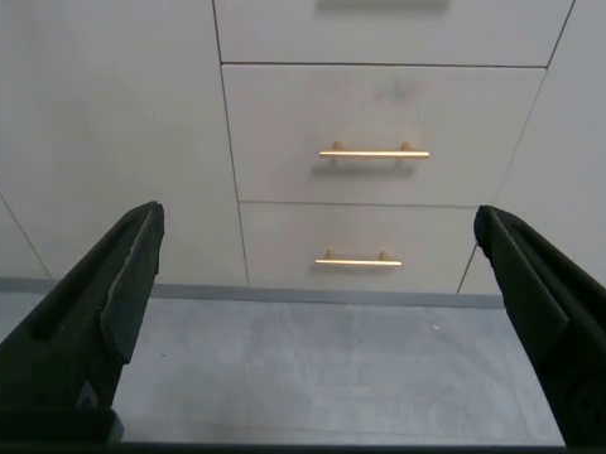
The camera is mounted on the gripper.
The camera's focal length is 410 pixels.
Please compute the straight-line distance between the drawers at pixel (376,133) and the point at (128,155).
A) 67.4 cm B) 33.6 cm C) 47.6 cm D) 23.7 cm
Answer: B
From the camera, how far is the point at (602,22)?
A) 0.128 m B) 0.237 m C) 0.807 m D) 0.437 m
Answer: D
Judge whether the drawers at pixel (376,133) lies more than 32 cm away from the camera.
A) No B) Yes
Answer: B
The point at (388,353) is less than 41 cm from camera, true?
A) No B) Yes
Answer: A
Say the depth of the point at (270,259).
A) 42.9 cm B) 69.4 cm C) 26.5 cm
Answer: B
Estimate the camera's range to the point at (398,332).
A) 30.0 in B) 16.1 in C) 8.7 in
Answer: A
